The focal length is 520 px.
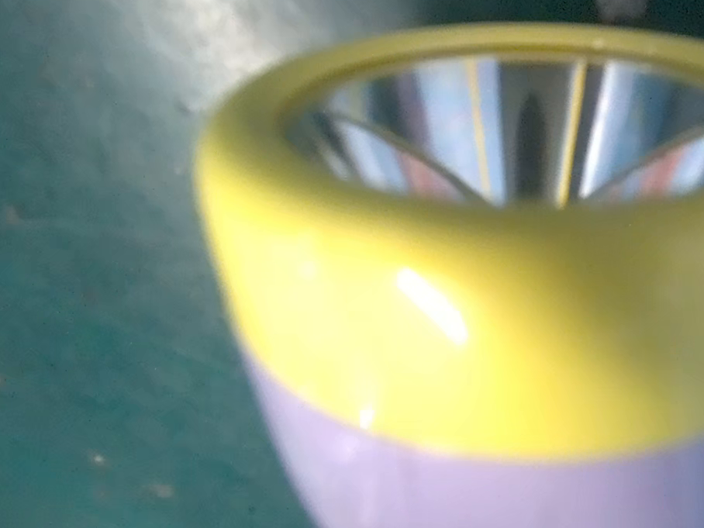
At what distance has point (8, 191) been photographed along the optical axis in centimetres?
9.0

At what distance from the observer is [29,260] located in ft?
0.313

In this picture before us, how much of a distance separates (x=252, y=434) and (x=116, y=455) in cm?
2.8

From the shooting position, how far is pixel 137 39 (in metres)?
0.074

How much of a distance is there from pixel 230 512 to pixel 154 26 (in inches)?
3.26

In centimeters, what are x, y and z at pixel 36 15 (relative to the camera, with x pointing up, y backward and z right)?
(2.8, -7.7, -3.7)

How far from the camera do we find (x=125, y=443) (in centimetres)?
11.0

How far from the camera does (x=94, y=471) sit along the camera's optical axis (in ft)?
0.381

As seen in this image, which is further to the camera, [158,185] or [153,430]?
[153,430]

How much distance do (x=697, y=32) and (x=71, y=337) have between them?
0.338 ft

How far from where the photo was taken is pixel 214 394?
0.323 feet

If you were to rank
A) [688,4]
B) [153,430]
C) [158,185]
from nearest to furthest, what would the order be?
1. [688,4]
2. [158,185]
3. [153,430]

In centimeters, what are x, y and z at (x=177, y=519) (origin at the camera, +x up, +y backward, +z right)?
(-4.7, -11.7, -3.2)

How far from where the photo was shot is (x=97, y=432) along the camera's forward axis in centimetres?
11.0

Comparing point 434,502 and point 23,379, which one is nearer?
point 434,502

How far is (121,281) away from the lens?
93 mm

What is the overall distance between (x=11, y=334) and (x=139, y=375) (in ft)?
0.068

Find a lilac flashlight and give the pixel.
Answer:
(524,315)
